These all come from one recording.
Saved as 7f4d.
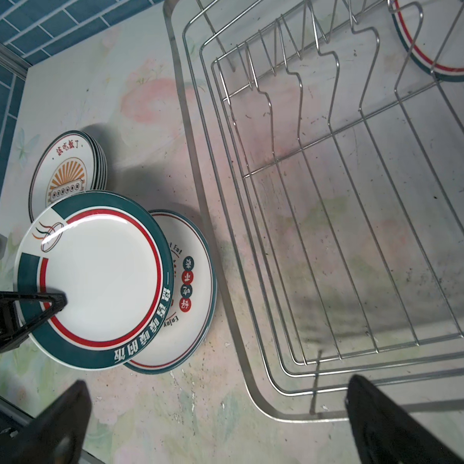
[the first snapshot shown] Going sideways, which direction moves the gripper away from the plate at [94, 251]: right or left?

Right

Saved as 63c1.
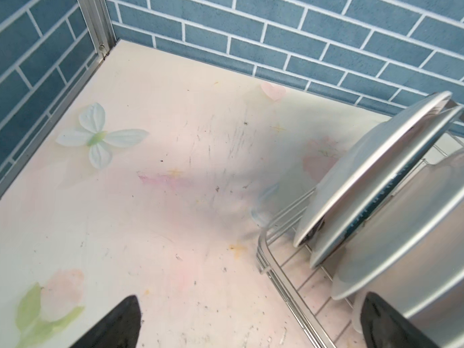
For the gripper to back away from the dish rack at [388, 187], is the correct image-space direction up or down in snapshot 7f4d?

Down

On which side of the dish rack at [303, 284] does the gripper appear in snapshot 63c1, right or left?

Left

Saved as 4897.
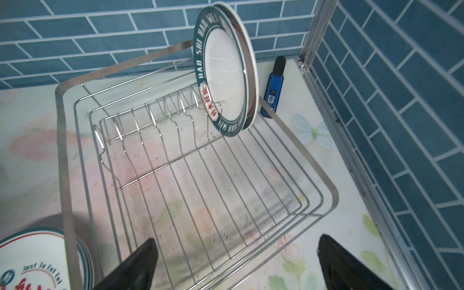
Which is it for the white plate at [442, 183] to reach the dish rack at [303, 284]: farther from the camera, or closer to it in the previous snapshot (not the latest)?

Farther

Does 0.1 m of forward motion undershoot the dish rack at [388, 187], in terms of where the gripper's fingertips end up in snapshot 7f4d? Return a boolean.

True

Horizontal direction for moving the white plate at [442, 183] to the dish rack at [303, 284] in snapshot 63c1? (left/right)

Left

